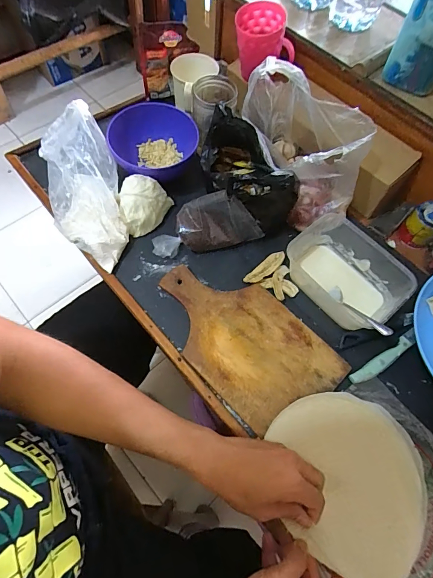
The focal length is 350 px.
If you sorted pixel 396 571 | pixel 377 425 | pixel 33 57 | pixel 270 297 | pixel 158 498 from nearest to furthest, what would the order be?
pixel 396 571 → pixel 377 425 → pixel 270 297 → pixel 158 498 → pixel 33 57

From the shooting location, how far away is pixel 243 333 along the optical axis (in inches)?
20.58

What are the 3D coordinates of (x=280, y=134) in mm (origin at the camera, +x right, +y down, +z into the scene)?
(112, -272, 617)

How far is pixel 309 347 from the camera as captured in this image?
51.2 cm

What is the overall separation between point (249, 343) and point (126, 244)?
25.6cm

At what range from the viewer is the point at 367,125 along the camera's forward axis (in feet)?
1.63

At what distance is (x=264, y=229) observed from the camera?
0.58 m

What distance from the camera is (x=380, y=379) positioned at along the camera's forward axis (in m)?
0.50

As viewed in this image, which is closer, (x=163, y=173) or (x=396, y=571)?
(x=396, y=571)

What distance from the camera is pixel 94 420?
0.34 metres

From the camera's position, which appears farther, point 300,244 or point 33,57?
point 33,57

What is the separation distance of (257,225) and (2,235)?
120.6 cm

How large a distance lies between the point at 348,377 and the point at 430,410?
11.9 centimetres

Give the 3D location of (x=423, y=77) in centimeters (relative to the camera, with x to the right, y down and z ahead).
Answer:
(31.0, -31.7, 52.5)

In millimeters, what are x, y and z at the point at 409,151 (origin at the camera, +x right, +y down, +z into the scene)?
(310, -220, 561)

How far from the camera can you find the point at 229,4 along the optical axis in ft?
2.21

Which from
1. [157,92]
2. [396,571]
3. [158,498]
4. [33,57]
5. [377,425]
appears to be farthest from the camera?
[33,57]

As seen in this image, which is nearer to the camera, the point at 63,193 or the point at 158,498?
the point at 63,193

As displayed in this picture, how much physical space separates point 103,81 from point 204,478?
5.757 feet

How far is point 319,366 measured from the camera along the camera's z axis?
50.3 cm

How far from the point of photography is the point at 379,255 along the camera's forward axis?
53.0 cm

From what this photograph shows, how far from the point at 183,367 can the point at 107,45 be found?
1.66m

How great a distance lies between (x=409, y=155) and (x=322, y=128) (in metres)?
0.15
